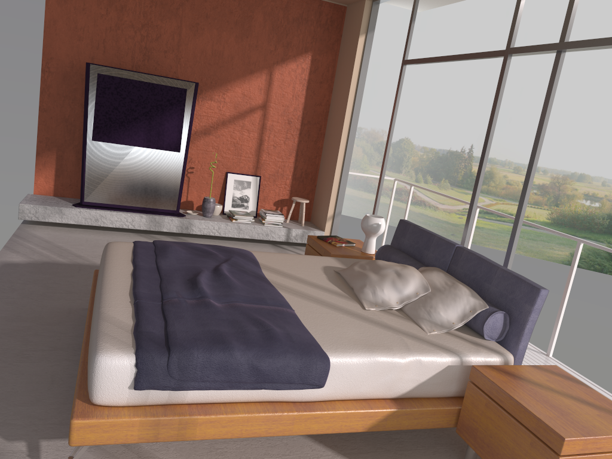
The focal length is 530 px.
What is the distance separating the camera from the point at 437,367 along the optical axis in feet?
9.09

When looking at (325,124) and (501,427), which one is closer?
(501,427)

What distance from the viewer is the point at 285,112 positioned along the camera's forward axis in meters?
6.94

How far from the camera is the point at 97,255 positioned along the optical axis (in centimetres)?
527

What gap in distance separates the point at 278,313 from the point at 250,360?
22.1 inches

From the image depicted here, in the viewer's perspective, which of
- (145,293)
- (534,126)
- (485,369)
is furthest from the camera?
(534,126)

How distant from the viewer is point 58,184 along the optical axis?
6.29 meters

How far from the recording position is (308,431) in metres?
2.54

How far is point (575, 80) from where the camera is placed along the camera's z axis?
20498 millimetres

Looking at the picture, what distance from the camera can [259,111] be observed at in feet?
22.4

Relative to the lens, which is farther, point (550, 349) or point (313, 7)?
point (313, 7)

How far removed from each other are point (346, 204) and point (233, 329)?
72.1 ft

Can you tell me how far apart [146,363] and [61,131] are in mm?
4784

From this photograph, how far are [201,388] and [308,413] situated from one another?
526mm

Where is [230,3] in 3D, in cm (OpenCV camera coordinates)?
(-91, -272, 640)

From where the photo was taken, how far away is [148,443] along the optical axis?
2.57 metres

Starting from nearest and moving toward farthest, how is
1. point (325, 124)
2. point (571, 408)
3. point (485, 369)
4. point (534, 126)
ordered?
point (571, 408), point (485, 369), point (325, 124), point (534, 126)

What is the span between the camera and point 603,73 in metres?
20.1

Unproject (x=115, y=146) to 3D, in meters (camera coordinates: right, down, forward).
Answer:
(-2.15, -0.93, 5.97)

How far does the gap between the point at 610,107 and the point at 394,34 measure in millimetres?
8994

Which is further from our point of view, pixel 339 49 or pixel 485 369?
pixel 339 49

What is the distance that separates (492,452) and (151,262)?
89.6 inches

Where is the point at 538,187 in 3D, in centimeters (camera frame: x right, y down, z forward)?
(942, -170, 2144)
